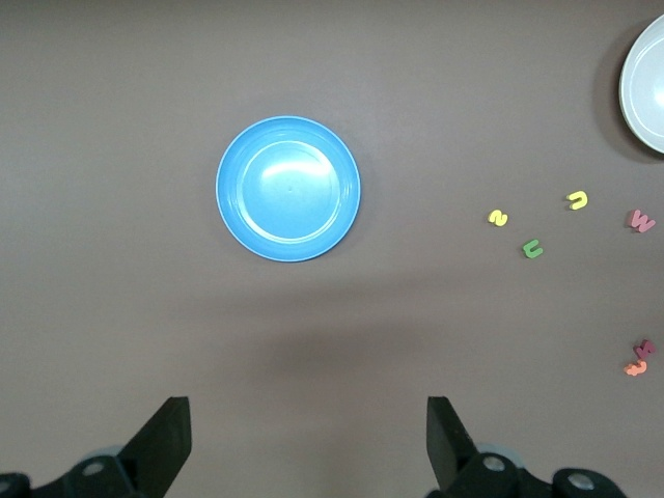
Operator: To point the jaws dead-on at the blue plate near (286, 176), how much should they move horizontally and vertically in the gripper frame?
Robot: You'd go 5.8 centimetres left and 13.4 centimetres up.
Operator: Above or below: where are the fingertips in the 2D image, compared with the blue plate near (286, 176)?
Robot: The fingertips appear below the blue plate near (286, 176) in the 2D image.
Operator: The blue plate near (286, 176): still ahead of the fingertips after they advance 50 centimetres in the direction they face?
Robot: no
